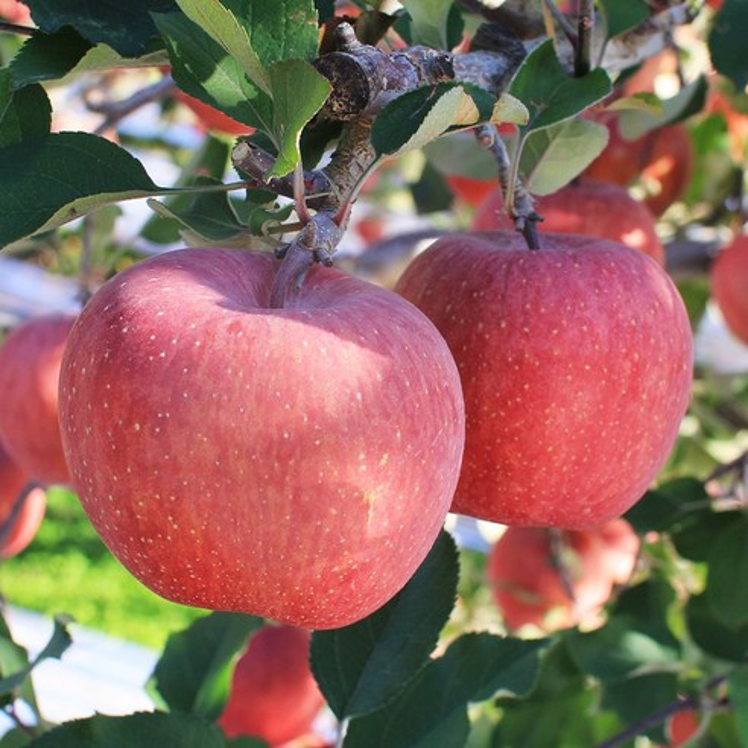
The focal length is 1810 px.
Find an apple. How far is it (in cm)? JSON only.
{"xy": [262, 434], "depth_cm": 37.1}
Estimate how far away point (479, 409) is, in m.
0.423
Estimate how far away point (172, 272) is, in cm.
38.9
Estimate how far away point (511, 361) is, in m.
0.420
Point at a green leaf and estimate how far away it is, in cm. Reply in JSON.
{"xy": [388, 639], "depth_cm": 46.3}
